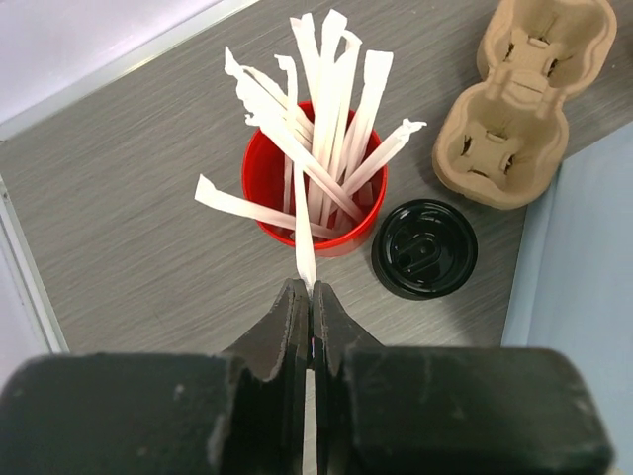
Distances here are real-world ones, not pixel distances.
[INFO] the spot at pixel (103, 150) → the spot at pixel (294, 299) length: 0.442 m
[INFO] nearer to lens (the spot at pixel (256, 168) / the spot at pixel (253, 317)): The spot at pixel (256, 168)
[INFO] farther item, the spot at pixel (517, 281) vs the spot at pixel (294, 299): The spot at pixel (517, 281)
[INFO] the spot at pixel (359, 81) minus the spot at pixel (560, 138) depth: 0.096 m
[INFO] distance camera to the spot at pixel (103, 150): 0.461 m
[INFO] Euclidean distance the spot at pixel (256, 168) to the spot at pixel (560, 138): 0.266 m
